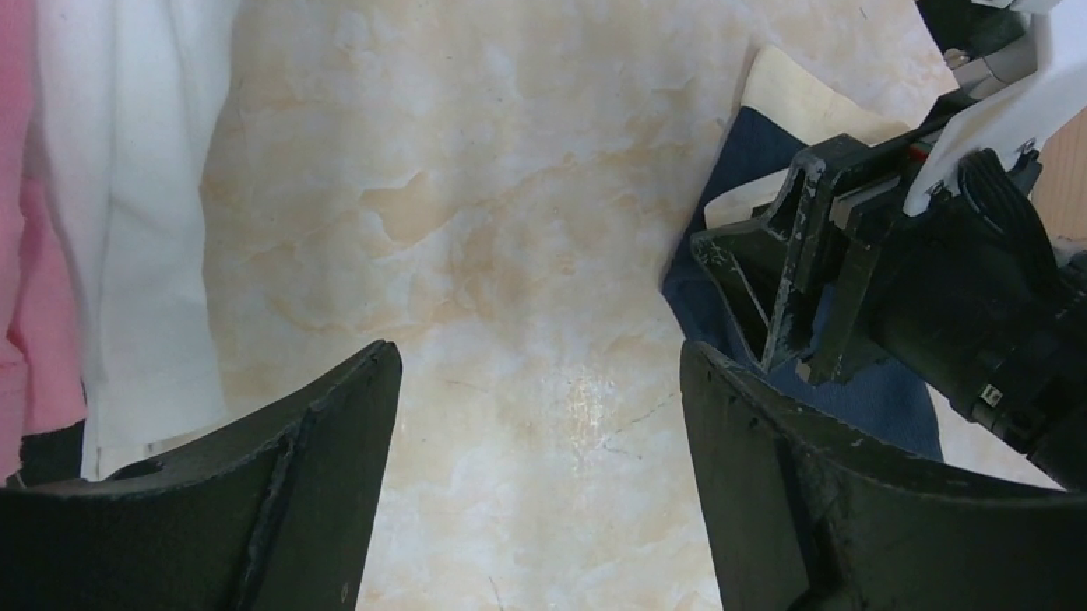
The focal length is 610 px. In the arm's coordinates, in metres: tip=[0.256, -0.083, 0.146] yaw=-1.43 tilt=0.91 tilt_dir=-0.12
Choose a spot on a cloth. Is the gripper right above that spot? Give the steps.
Cloth: pixel (7, 360)
Spot straight below the gripper: (446, 316)
Error right in the image ≈ -0.114 m
Error up in the image ≈ 0.001 m
Image right, in the arm's axes = (cos(yaw), sin(yaw)) = (cos(-1.43), sin(-1.43)) = (0.140, -0.990)
Image up, in the arm's axes = (-sin(yaw), cos(yaw)) = (0.990, 0.140)
Move = error right · image right + error up · image up = -0.114 · (0.140, -0.990) + 0.001 · (0.990, 0.140) = (-0.015, 0.113) m
New position = tip + move = (0.256, -0.083) + (-0.015, 0.113) = (0.241, 0.030) m
Length of the move = √((-0.015)² + 0.113²) = 0.114 m
Lined up (within 0.02 m)? 0.114 ≥ 0.02, so no
